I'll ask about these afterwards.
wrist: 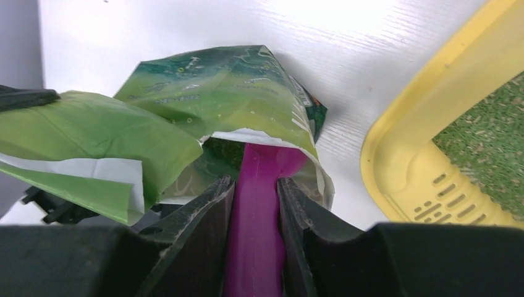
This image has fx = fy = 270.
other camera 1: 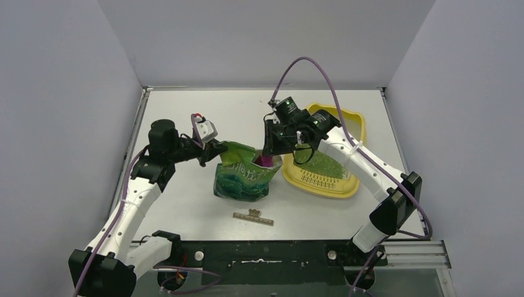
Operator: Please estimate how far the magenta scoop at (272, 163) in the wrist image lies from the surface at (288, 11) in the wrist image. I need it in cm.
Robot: 24.3cm
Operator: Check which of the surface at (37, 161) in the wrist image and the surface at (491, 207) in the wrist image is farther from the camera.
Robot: The surface at (491, 207) in the wrist image
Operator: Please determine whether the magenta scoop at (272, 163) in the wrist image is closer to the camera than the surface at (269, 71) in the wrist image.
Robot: Yes
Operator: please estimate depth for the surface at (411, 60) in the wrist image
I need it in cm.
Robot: 28.3cm
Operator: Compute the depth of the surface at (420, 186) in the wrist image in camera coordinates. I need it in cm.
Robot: 23.4cm
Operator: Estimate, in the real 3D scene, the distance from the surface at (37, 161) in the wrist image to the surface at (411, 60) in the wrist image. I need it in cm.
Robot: 32.7cm
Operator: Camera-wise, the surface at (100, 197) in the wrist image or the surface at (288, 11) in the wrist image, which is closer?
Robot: The surface at (100, 197) in the wrist image
